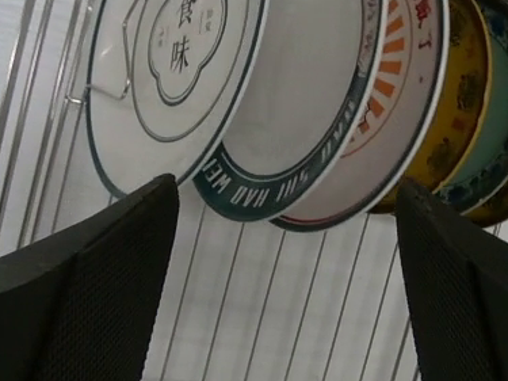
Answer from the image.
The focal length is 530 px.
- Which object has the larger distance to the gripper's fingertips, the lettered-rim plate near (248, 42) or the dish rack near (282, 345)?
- the dish rack
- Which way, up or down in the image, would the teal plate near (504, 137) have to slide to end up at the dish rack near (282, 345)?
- down
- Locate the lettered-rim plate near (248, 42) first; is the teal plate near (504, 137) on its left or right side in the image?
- right
